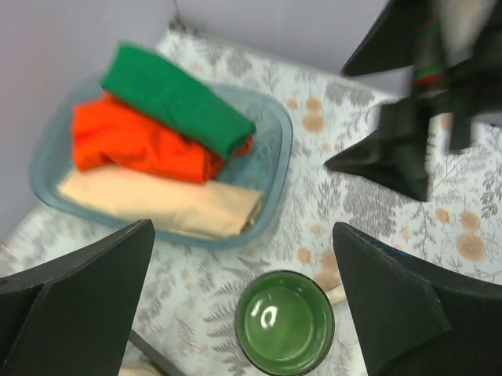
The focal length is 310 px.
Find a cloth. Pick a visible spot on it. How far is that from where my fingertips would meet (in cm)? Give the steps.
Where the fingertips would meet: at (242, 228), depth ~ 14.9 cm
Cloth: at (150, 84), depth ~ 44.1 cm
Forward = object depth - fingertip depth = 44.1 - 14.9 = 29.2 cm
Right of the fingertips ~ -13.4 cm
Down from the fingertips ~ -17.2 cm
Straight-line distance = sqrt(forward**2 + right**2 + down**2) = sqrt(29.2**2 + (-13.4)**2 + (-17.2)**2) = 36.4 cm
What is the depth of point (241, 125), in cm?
43.4
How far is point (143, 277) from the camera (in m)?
0.138
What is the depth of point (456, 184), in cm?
48.0
